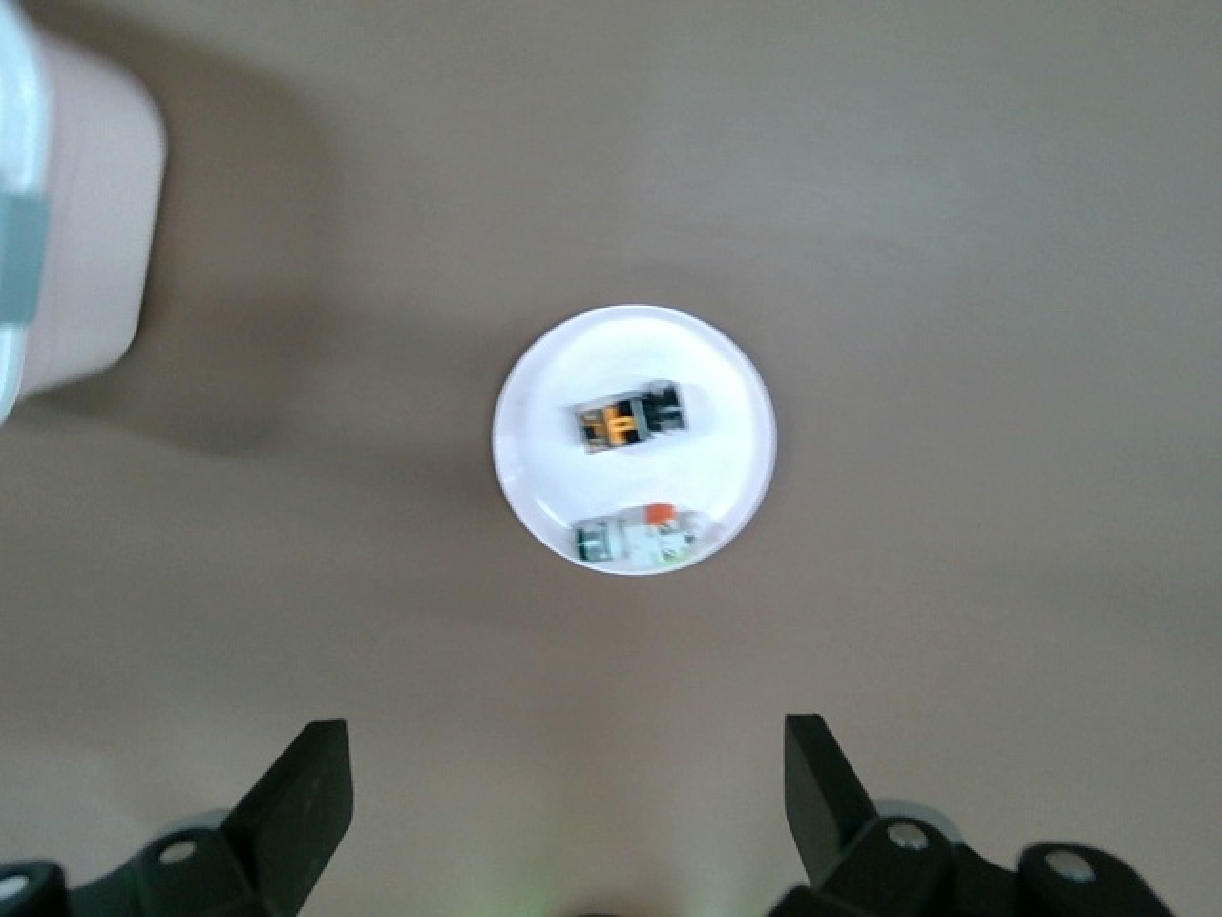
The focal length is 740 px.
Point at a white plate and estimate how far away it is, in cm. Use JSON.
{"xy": [711, 469], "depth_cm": 50.4}
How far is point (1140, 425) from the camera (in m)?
0.489
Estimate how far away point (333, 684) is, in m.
0.565
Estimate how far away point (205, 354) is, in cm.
50.2
